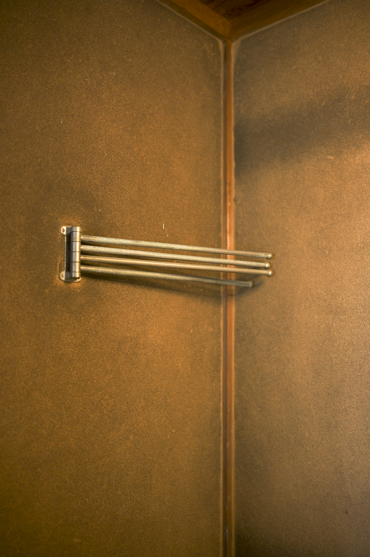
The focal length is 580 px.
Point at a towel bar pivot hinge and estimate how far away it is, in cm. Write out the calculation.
Pixel: (71, 254)
Opposite edges: (70, 282), (72, 226)
Size in pixels = √((72 - 70)² + (282 - 226)²) = 56 px
Physical size ≈ 9.5 cm
Distance from the camera = focal length · physical size / size in pixels = 580 · 9.5 / 56 = 98.4 cm
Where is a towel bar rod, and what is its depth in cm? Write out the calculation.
Pixel: (172, 265)
Opposite edges: (80, 258), (271, 273)
Size in pixels = √((271 - 80)² + (273 - 258)²) = 192 px
Physical size ≈ 35.2 cm
Distance from the camera = focal length · physical size / size in pixels = 580 · 35.2 / 192 = 106.3 cm
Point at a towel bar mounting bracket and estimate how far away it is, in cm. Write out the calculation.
Pixel: (67, 257)
Opposite edges: (65, 225), (68, 282)
Size in pixels = √((68 - 65)² + (282 - 225)²) = 57 px
Physical size ≈ 9.7 cm
Distance from the camera = focal length · physical size / size in pixels = 580 · 9.7 / 57 = 98.7 cm
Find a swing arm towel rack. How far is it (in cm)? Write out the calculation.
Pixel: (129, 257)
Opposite edges: (64, 254), (271, 270)
Size in pixels = √((271 - 64)² + (270 - 254)²) = 208 px
Physical size ≈ 37.9 cm
Distance from the camera = focal length · physical size / size in pixels = 580 · 37.9 / 208 = 105.7 cm
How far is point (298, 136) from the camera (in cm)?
125.5
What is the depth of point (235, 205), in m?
1.37
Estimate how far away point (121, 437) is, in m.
1.08
